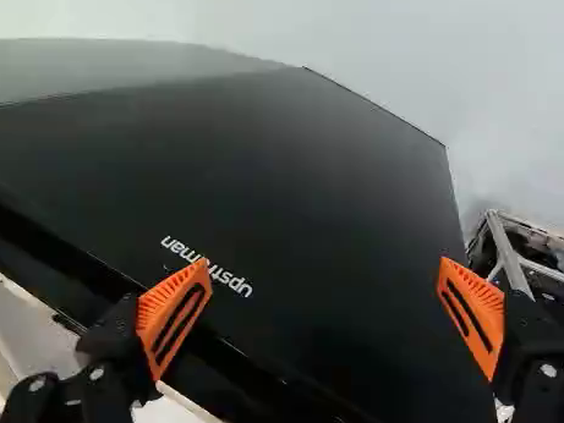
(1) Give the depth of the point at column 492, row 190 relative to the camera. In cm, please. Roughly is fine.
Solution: 74 cm
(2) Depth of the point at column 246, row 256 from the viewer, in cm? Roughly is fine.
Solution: 24 cm
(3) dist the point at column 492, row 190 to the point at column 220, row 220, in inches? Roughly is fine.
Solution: 32 in
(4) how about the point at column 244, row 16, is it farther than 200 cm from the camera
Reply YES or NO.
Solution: NO
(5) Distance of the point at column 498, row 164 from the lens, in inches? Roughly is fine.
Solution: 28 in
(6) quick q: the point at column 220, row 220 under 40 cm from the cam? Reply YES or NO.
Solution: YES
